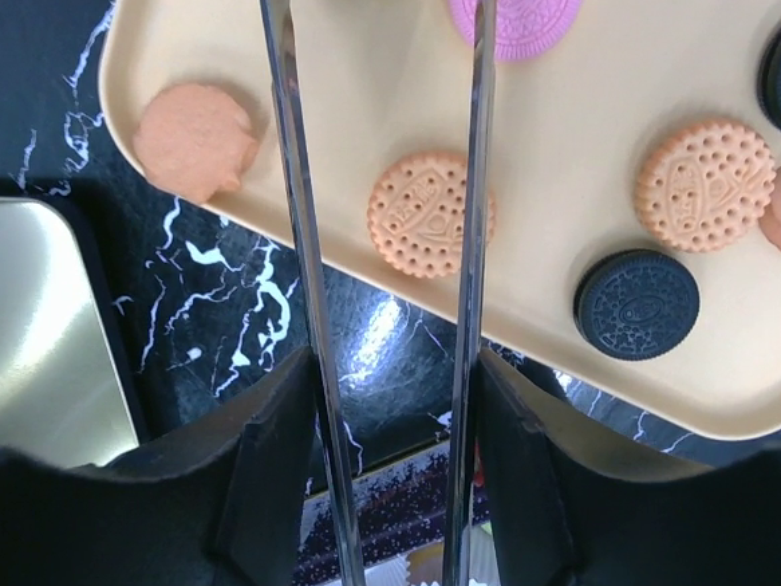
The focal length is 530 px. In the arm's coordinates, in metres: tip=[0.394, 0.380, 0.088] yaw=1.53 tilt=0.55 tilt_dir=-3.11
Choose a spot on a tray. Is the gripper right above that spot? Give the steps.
Tray: pixel (659, 52)
Going straight down, the gripper lands at: (402, 290)
Error right in the image ≈ 0.091 m
Error up in the image ≈ 0.085 m
Image right, in the arm's axes = (cos(yaw), sin(yaw)) = (cos(1.53), sin(1.53)) = (0.041, 0.999)
Image up, in the arm's axes = (-sin(yaw), cos(yaw)) = (-0.999, 0.041)
Move = error right · image right + error up · image up = 0.091 · (0.041, 0.999) + 0.085 · (-0.999, 0.041) = (-0.081, 0.094) m
New position = tip + move = (0.394, 0.380) + (-0.081, 0.094) = (0.313, 0.474) m
Distance to move = √((-0.081)² + 0.094²) = 0.124 m
Lined up (within 0.02 m)? 0.124 ≥ 0.02, so no
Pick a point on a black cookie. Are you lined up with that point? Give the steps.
Black cookie: pixel (636, 305)
Going straight down, the gripper lands at: (402, 290)
Error right in the image ≈ 0.091 m
Error up in the image ≈ -0.005 m
Image right, in the arm's axes = (cos(yaw), sin(yaw)) = (cos(1.53), sin(1.53)) = (0.041, 0.999)
Image up, in the arm's axes = (-sin(yaw), cos(yaw)) = (-0.999, 0.041)
Move = error right · image right + error up · image up = 0.091 · (0.041, 0.999) + (-0.005) · (-0.999, 0.041) = (0.009, 0.091) m
New position = tip + move = (0.394, 0.380) + (0.009, 0.091) = (0.403, 0.471) m
Distance to move = √(0.009² + 0.091²) = 0.091 m
Lined up (within 0.02 m)? 0.091 ≥ 0.02, so no
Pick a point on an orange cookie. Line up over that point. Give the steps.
Orange cookie: pixel (705, 187)
Going straight down, the gripper lands at: (402, 290)
Error right in the image ≈ 0.109 m
Error up in the image ≈ 0.039 m
Image right, in the arm's axes = (cos(yaw), sin(yaw)) = (cos(1.53), sin(1.53)) = (0.041, 0.999)
Image up, in the arm's axes = (-sin(yaw), cos(yaw)) = (-0.999, 0.041)
Move = error right · image right + error up · image up = 0.109 · (0.041, 0.999) + 0.039 · (-0.999, 0.041) = (-0.034, 0.110) m
New position = tip + move = (0.394, 0.380) + (-0.034, 0.110) = (0.360, 0.490) m
Distance to move = √((-0.034)² + 0.110²) = 0.115 m
Already lined up (within 0.02 m)? 0.115 ≥ 0.02, so no
